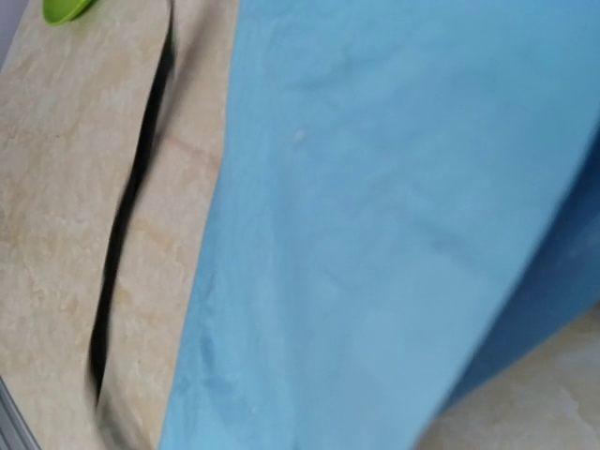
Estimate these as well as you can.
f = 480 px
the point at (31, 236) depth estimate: 43.0 cm
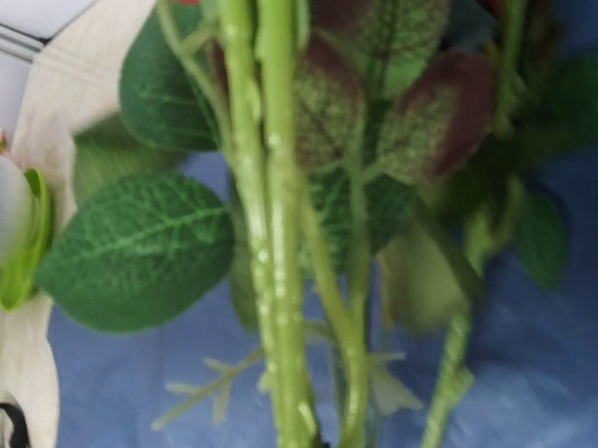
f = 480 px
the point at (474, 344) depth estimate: 15.5 cm
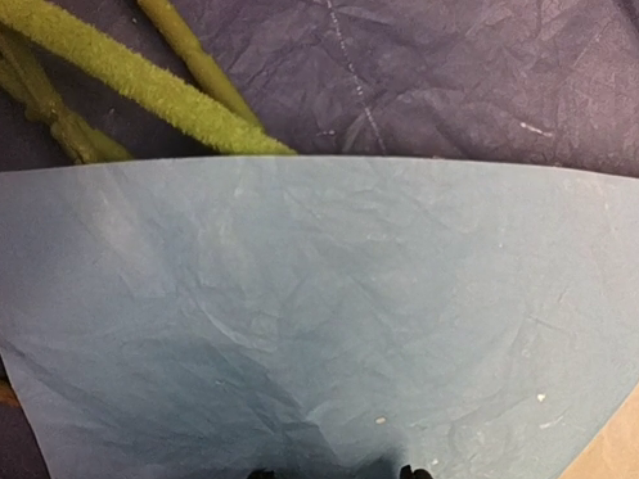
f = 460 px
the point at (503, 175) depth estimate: 9.8 cm
